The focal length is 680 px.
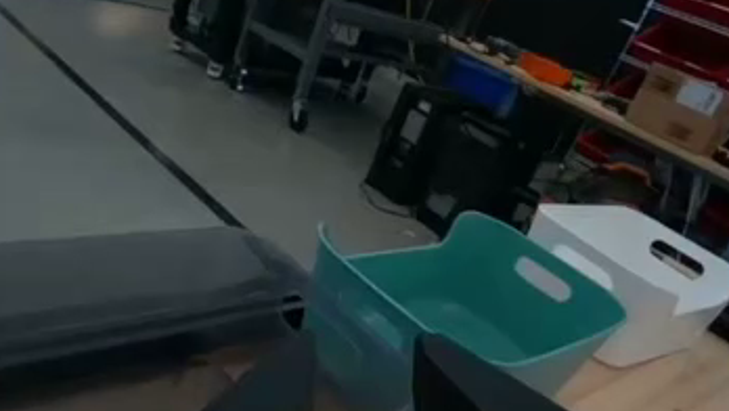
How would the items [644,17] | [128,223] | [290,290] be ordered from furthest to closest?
[644,17] > [128,223] > [290,290]

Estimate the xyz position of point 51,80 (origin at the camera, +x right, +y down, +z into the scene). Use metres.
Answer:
(-1.497, -0.595, 3.169)

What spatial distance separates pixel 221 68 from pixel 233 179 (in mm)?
1617

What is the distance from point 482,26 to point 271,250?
4.42m

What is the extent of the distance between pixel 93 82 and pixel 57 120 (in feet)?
2.08

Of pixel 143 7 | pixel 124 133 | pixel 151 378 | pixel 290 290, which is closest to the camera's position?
pixel 151 378

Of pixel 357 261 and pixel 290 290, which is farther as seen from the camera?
pixel 357 261

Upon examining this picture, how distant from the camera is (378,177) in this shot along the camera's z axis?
11.507 ft

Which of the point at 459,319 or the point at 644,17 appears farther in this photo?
the point at 644,17

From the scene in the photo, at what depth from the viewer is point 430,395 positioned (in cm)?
9.3

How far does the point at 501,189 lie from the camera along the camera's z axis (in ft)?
10.36

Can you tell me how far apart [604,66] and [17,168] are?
10.710 feet

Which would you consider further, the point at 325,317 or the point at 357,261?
the point at 357,261

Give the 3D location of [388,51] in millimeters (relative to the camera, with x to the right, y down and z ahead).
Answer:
(139, -947, 4302)

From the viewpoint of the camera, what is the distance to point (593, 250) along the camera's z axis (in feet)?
1.84

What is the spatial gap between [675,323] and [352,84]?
4.54 metres

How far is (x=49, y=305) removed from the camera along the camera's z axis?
11.44 inches

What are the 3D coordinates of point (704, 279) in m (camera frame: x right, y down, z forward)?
(0.323, 0.072, 0.667)

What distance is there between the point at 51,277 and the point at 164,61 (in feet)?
13.60

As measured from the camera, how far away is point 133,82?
3.59 metres

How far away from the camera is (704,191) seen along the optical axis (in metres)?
3.06

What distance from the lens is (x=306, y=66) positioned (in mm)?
3895

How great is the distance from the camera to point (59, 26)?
405.0 cm
